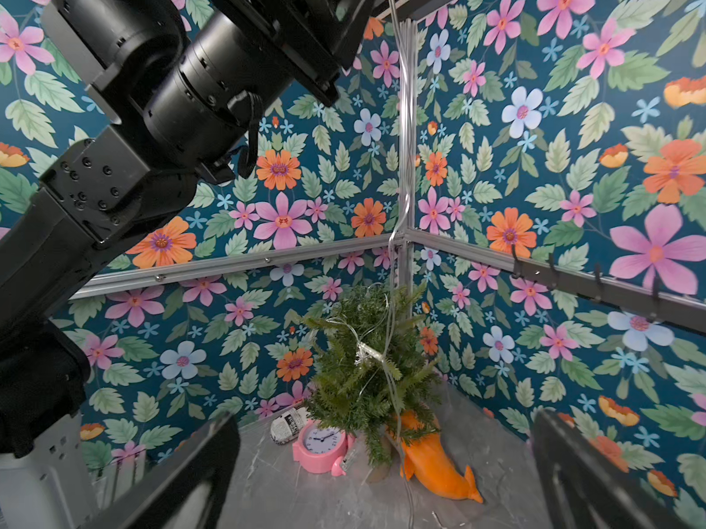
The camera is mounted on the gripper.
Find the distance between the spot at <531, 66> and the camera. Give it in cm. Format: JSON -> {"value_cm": 53.2}
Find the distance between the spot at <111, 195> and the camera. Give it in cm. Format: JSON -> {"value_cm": 22.0}
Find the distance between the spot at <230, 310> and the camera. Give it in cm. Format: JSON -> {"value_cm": 74.8}
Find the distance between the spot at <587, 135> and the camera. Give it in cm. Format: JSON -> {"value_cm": 47.5}
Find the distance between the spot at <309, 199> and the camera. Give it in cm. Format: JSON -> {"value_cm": 77.2}
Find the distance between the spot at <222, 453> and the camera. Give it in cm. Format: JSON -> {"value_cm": 9.5}
